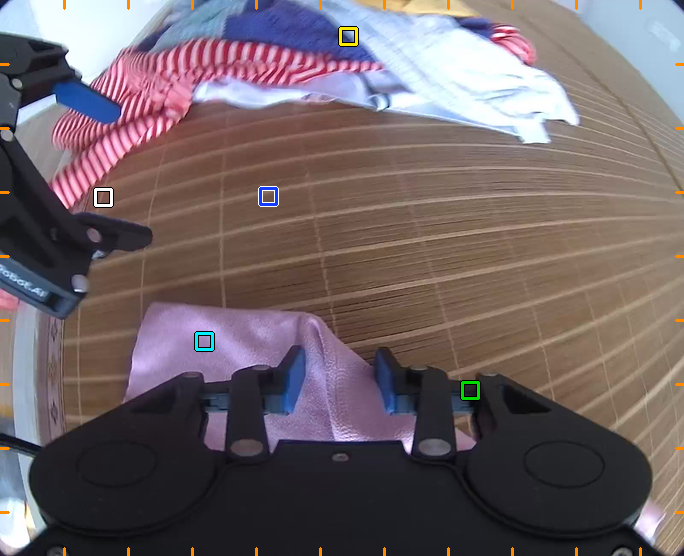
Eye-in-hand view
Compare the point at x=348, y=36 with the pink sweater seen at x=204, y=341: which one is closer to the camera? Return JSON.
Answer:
{"value": "pink sweater seen at x=204, y=341"}
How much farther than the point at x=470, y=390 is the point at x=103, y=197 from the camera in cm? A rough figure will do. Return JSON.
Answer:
{"value_cm": 11}
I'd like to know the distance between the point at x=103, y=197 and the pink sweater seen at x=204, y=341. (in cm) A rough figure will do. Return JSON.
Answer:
{"value_cm": 15}
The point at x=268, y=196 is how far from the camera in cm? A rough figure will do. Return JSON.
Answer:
{"value_cm": 19}
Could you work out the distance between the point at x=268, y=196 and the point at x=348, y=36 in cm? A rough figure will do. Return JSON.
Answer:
{"value_cm": 16}
